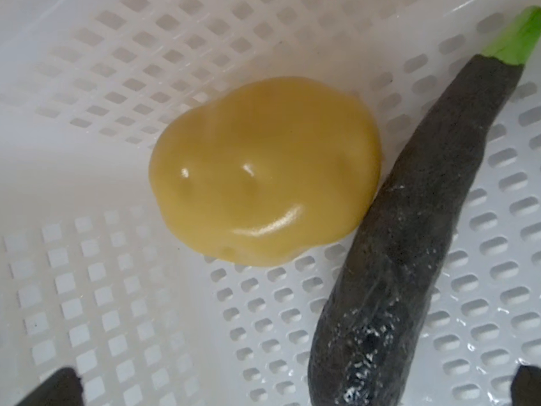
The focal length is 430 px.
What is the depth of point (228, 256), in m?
0.171
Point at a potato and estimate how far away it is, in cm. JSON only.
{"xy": [263, 170], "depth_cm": 15.1}
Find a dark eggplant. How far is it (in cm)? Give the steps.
Position in the image: (407, 239)
Opposite edges: (376, 195), (456, 226)
Span in the image = √((456 − 376)² + (226 − 195)²) = 86 px
Physical span ≈ 2.9 cm
Distance from the camera = focal length × physical span ÷ span in the image = 430 × 2.9 ÷ 86 = 14.5 cm
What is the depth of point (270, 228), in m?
0.155
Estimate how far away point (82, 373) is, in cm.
17.2
